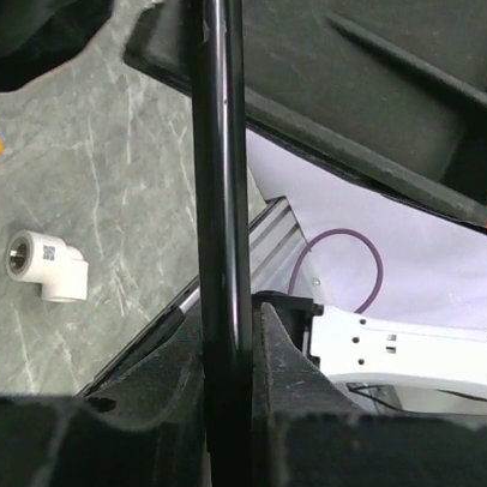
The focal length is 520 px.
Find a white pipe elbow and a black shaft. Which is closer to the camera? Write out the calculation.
White pipe elbow: at (46, 262), depth ~ 37.9 cm
Black shaft: at (220, 42), depth ~ 9.0 cm
Compare the depths: 9.0 < 37.9
Answer: black shaft
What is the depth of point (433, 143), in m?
0.115
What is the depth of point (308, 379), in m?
0.092
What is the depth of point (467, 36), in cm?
11.2
